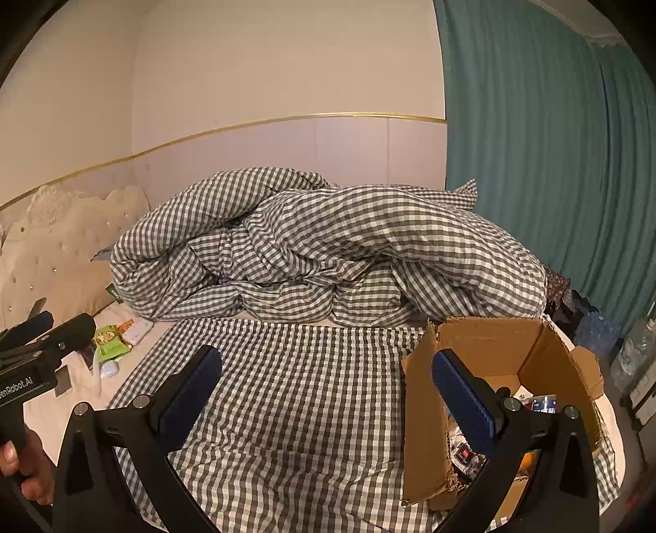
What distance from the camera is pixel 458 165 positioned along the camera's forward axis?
123.1 cm

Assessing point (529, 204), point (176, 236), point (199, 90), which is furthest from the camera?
point (529, 204)

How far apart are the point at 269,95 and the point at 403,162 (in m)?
0.825

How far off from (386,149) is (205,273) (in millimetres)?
1082

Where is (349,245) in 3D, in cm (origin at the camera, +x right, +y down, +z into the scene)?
(4.4, -6.1, 53.0)

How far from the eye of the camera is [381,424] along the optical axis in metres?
0.373

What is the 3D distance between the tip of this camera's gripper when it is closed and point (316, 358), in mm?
431

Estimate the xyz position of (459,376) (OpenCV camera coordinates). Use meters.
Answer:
(0.053, 0.041, 0.087)

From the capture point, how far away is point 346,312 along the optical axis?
620mm

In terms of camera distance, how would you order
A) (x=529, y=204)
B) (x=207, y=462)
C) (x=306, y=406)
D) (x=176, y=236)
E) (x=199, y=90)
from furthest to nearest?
1. (x=529, y=204)
2. (x=199, y=90)
3. (x=176, y=236)
4. (x=306, y=406)
5. (x=207, y=462)

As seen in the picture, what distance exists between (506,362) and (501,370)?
23 mm

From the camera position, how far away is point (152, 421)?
0.058 m

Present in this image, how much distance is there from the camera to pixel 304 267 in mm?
578

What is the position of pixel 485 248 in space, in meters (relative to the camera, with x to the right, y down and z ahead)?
(0.275, -0.046, 0.381)

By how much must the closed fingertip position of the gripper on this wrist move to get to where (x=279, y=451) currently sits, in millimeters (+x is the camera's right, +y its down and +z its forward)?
(-79, 243, 197)

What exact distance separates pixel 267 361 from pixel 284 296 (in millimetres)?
171

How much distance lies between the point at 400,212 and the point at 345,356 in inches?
12.65

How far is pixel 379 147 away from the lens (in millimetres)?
1207

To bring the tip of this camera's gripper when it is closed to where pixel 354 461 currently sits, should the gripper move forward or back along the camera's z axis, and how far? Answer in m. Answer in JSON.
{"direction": "forward", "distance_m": 0.189}

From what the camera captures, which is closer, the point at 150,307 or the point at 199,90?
the point at 150,307

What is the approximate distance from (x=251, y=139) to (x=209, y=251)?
0.934 metres

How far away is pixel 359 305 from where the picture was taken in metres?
0.593

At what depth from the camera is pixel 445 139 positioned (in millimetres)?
1131

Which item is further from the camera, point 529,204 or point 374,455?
point 529,204

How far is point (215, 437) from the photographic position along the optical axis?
1.161 ft

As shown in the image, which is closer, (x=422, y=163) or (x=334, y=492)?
(x=334, y=492)

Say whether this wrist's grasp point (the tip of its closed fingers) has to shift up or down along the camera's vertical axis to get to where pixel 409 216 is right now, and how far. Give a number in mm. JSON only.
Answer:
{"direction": "up", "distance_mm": 141}
